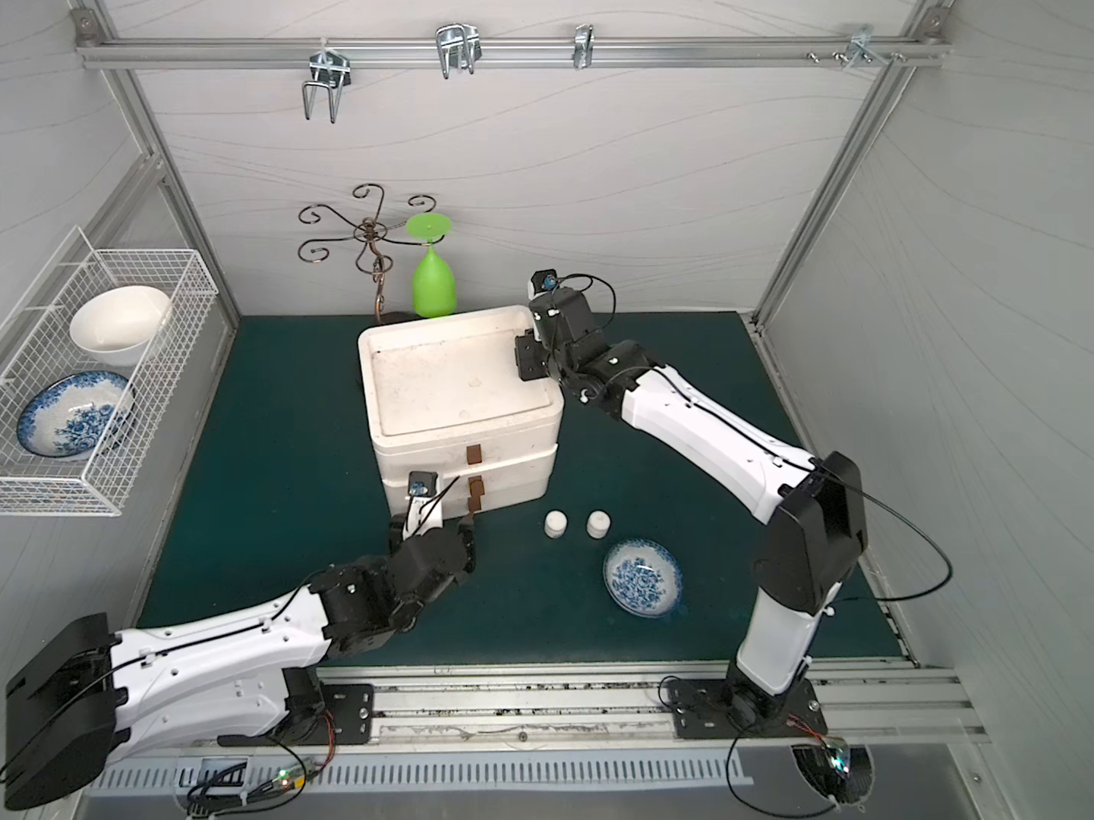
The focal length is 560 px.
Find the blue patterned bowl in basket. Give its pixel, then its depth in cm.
(64, 417), 65.5 cm
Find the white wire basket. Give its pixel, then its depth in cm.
(64, 410), 65.4 cm
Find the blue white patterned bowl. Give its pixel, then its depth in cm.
(644, 580), 86.1 cm
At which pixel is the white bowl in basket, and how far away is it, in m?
(114, 328), 0.742 m
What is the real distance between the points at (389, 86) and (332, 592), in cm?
74.1
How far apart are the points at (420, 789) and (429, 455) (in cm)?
41.7
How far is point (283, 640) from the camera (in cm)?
51.4
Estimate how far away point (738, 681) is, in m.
0.675
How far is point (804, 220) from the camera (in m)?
1.083
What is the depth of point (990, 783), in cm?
71.4
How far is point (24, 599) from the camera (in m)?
0.677
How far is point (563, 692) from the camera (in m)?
0.775
